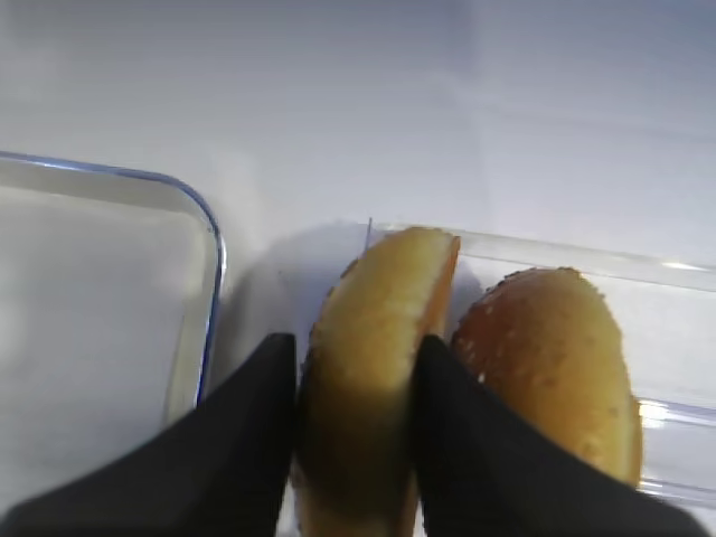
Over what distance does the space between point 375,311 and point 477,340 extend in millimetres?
36

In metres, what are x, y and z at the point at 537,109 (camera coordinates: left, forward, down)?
(-0.067, 0.209, -0.054)

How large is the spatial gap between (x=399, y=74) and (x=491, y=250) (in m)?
0.077

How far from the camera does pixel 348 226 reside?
213 mm

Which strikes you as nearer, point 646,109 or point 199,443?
point 199,443

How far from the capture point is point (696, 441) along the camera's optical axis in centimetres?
19.7

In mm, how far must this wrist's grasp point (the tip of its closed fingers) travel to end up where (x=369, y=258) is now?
24

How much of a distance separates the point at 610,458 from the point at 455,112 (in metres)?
0.143

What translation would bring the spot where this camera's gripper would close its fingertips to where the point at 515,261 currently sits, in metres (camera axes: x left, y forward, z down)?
(-0.058, 0.084, -0.022)

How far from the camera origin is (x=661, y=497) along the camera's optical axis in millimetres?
197

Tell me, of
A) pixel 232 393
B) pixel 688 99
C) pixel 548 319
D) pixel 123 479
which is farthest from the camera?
pixel 688 99

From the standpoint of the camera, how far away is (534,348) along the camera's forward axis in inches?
4.59

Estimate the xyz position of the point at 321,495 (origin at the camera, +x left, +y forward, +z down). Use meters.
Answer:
(0.008, 0.107, 0.047)

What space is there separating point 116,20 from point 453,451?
22.2 centimetres

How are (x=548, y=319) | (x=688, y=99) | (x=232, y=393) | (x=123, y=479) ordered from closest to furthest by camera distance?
(x=123, y=479)
(x=232, y=393)
(x=548, y=319)
(x=688, y=99)

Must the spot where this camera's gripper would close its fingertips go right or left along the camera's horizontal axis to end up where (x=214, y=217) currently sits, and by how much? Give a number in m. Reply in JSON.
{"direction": "left", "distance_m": 0.052}

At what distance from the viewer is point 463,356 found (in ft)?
0.446

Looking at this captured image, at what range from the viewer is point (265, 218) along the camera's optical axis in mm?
216

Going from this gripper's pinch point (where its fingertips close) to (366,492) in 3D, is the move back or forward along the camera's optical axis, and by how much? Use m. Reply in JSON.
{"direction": "back", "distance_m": 0.020}

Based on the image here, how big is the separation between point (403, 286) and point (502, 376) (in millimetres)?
29

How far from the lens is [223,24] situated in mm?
222

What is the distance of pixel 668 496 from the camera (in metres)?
0.197

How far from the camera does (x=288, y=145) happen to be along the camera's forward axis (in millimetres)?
216

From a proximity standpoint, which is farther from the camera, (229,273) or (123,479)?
(229,273)

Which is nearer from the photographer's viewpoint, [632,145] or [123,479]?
[123,479]

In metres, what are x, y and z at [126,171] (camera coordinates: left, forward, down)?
(0.086, 0.203, -0.030)

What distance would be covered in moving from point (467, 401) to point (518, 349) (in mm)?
35
